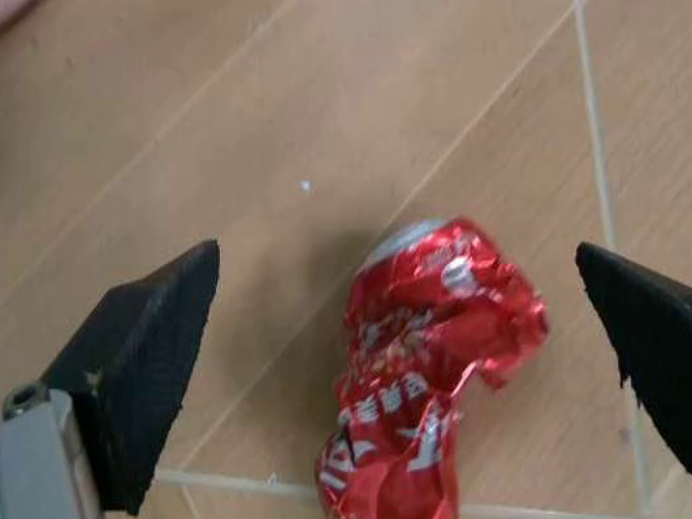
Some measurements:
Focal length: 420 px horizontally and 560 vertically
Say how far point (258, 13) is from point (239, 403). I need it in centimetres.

About 20.8 cm, straight-line.

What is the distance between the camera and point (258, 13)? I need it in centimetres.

Maybe 30.7 cm.

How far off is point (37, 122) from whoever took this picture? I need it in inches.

That's 12.4 in.

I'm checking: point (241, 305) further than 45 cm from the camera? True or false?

False

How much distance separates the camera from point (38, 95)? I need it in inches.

Looks like 12.7 in.

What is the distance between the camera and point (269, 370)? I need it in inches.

Looks like 9.3 in.

